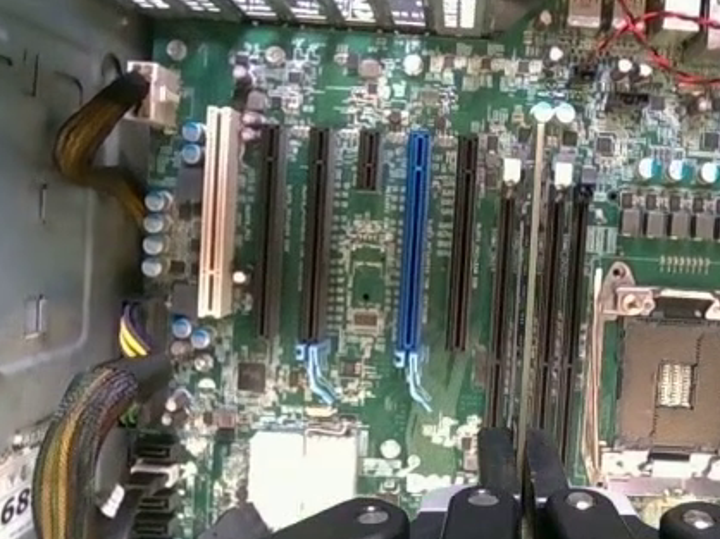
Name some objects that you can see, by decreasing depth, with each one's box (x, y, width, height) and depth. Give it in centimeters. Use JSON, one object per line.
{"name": "multicolored cable bundle", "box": [119, 303, 36, 55], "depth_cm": 25.2}
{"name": "multicolored cable bundle", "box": [53, 72, 97, 152], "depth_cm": 21.7}

